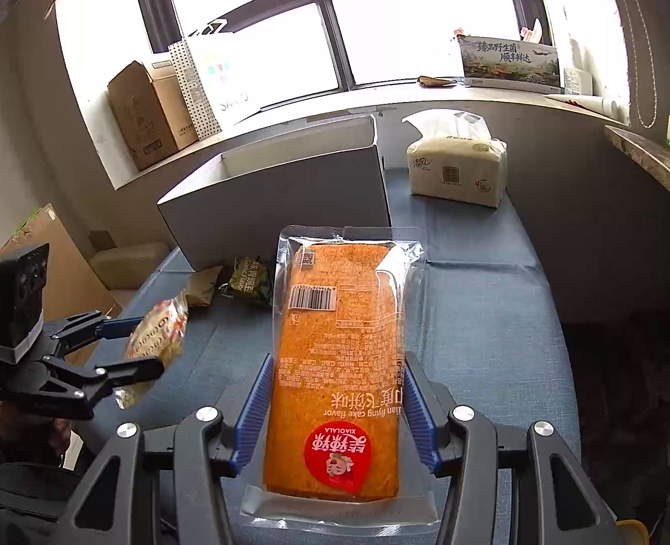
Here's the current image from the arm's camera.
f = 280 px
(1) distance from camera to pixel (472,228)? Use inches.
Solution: Pixel (472,228) lies at roughly 12.6 inches from the camera.
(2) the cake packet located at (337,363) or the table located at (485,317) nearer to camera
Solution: When the cake packet located at (337,363) and the table located at (485,317) are compared by distance to the camera, the closer is the cake packet.
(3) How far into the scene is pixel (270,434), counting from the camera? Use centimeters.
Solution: The z-distance from the camera to pixel (270,434) is 9.7 centimeters.
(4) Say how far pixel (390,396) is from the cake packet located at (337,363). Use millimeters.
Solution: The cake packet located at (337,363) lies at a distance from pixel (390,396) of about 25 millimeters.
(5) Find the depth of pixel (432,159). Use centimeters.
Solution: Measured from the camera, pixel (432,159) is 35.5 centimeters away.
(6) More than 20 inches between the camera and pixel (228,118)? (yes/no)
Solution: Yes.
